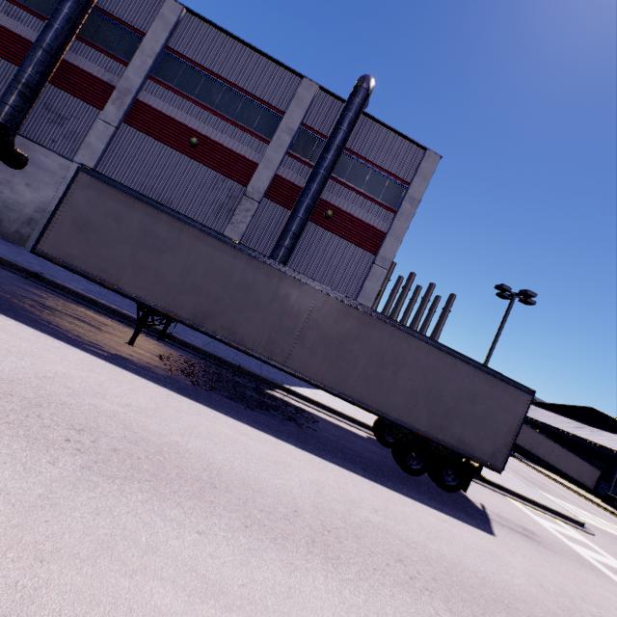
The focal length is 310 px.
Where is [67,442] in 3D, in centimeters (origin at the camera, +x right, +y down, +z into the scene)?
(-298, 165, 380)

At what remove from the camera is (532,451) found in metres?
37.9

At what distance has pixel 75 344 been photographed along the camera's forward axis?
697 centimetres

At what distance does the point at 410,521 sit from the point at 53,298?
1174cm

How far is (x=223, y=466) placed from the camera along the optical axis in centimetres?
494

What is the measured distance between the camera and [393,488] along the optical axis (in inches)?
299

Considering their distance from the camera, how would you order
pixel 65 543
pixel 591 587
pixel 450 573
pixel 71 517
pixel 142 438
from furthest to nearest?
1. pixel 591 587
2. pixel 450 573
3. pixel 142 438
4. pixel 71 517
5. pixel 65 543

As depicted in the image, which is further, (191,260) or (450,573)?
(191,260)

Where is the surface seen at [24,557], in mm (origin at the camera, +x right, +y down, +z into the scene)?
(-2175, 1909, 2363)

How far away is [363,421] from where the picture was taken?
12.5m

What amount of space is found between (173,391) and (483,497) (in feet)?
36.3

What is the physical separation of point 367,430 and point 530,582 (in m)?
6.64

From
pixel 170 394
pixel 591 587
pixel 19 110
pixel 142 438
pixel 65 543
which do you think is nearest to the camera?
pixel 65 543

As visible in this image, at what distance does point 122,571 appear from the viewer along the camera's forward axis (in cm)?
261

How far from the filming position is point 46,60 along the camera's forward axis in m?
13.9

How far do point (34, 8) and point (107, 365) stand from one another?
21.0 metres

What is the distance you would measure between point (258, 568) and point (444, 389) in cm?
785

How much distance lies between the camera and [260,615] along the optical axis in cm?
280

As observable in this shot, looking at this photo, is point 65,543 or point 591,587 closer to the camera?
point 65,543

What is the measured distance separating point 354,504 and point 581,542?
38.5 ft

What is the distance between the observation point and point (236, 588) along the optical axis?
9.68ft

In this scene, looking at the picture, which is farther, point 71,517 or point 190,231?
point 190,231

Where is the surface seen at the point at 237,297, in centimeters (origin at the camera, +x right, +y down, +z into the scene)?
(-207, -32, 902)
